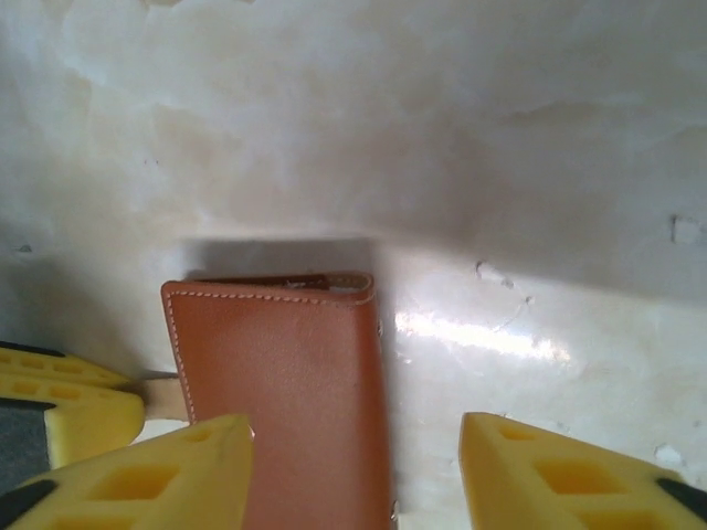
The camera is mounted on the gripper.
hey which is further back, the spot at pixel <537, 55> or the spot at pixel <178, 118>
Answer:
spot at pixel <178, 118>
How far would I have to move to get from the card holder at <287, 375> to the spot at pixel <76, 178> in a straight line? [centimetres] Number only.
Answer:
10.6
What distance is the card holder at <287, 375> from the camera at? [centimetres] Number only.
Answer:
14.0
